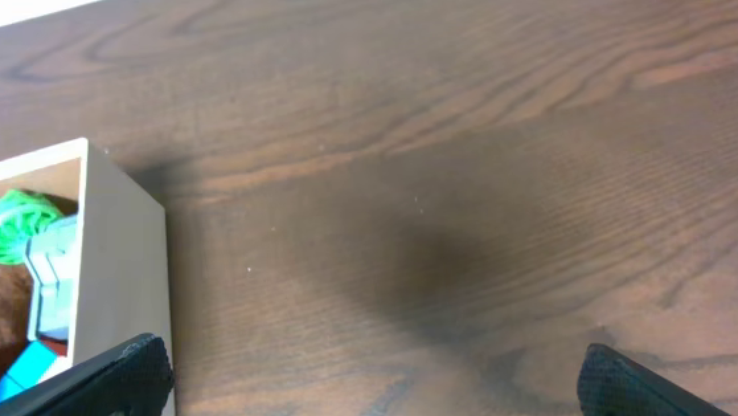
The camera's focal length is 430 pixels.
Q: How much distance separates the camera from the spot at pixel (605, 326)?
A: Approximately 28.6 cm.
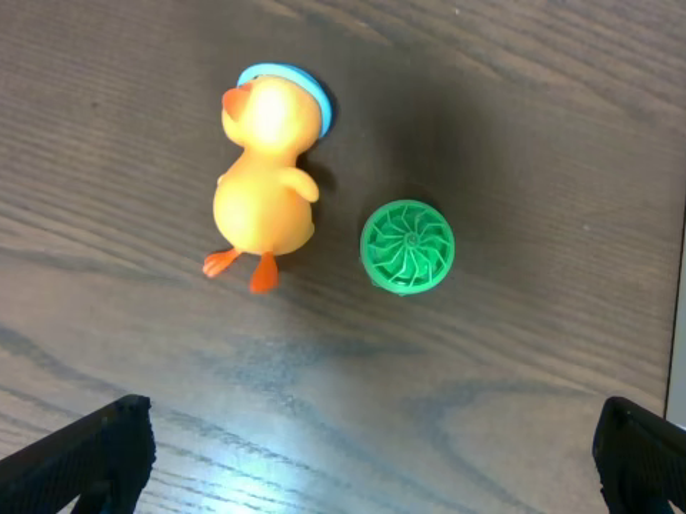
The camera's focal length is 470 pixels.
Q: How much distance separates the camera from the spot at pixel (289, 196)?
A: Approximately 23.4 cm.
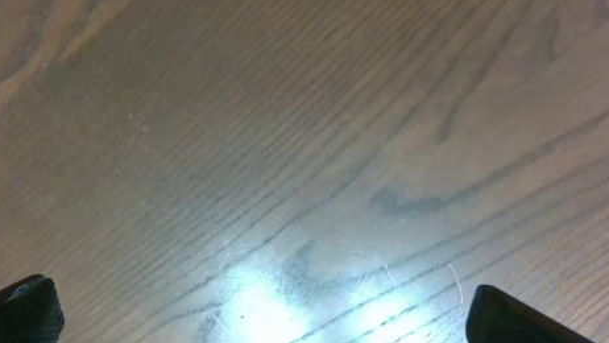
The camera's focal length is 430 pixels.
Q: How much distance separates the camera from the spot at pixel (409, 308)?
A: Approximately 29.3 cm.
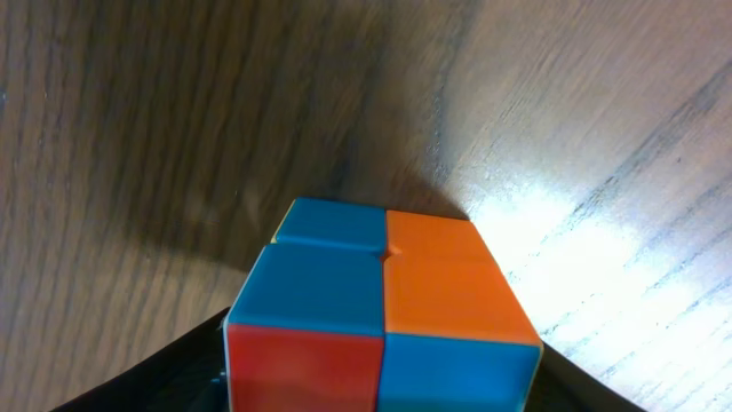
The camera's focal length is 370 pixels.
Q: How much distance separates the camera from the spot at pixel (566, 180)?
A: Approximately 9.8 cm.
